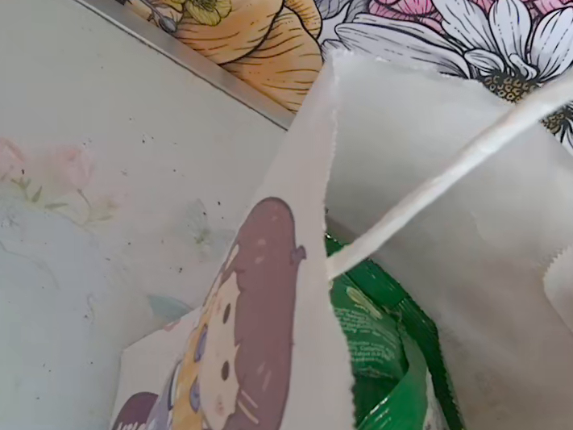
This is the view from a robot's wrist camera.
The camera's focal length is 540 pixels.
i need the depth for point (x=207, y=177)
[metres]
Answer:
around 0.441 m
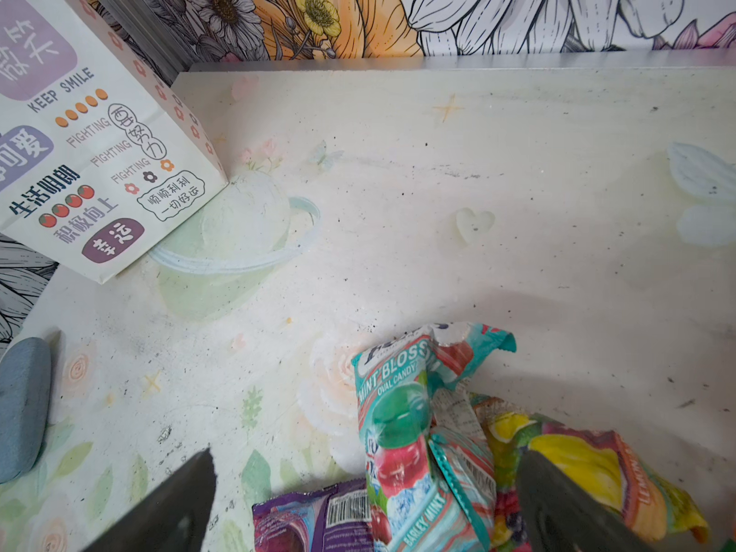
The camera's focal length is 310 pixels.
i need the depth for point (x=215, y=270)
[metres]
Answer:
around 0.366 m
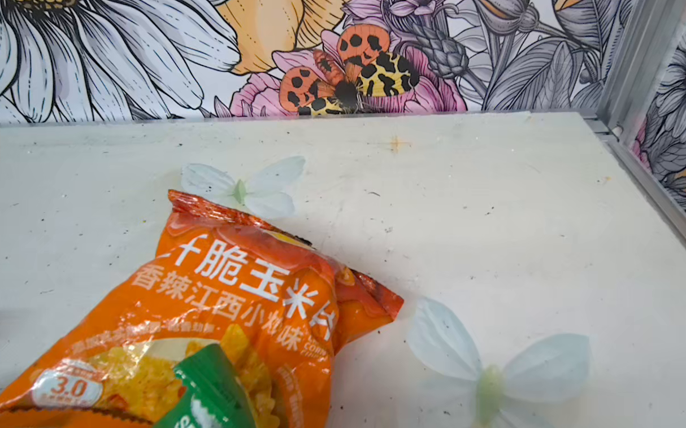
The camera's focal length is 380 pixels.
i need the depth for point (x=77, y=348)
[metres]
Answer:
around 0.150 m
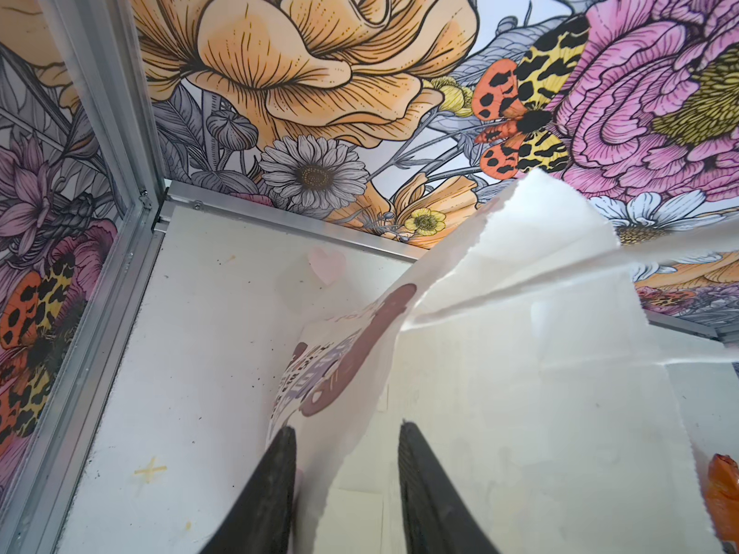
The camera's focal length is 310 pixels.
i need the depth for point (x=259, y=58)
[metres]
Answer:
around 0.250 m
